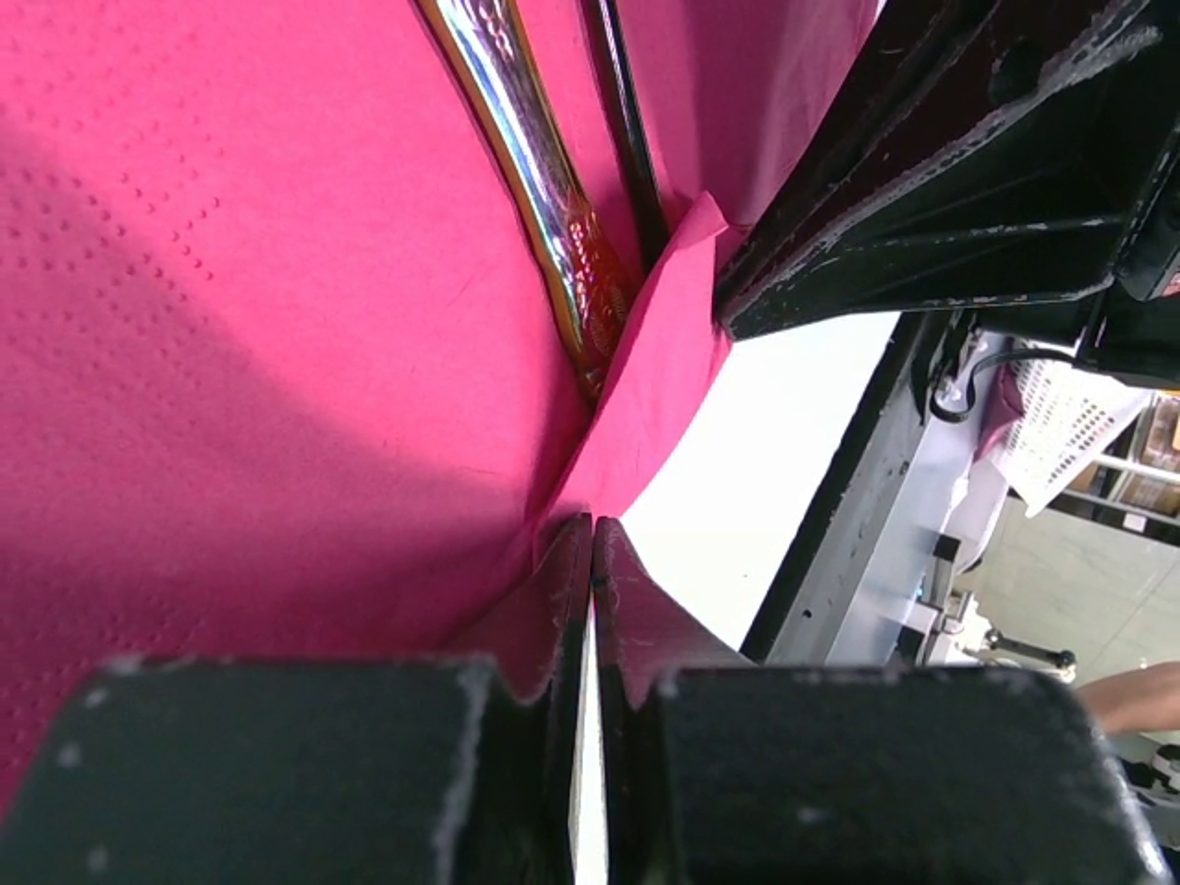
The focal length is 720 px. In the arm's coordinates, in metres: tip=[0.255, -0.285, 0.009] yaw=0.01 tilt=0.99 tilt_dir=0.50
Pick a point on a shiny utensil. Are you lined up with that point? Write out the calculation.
Shiny utensil: at (476, 32)
Going straight down, the gripper lands at: (572, 527)
Offset right in the picture ~ -0.023 m
Offset up in the picture ~ 0.089 m
Picture right, in the arm's axes = (cos(yaw), sin(yaw)) = (cos(0.01), sin(0.01)) = (1.000, 0.010)
Picture up, in the arm's axes = (-sin(yaw), cos(yaw)) = (-0.010, 1.000)
Move = offset right * picture right + offset up * picture up = -0.023 * (1.000, 0.010) + 0.089 * (-0.010, 1.000) = (-0.024, 0.089) m
New position = tip + move = (0.255, -0.285) + (-0.024, 0.089) = (0.231, -0.196) m
Length of the move = sqrt((-0.024)**2 + 0.089**2) = 0.092 m
Lined up (within 0.02 m)? 0.092 >= 0.02, so no
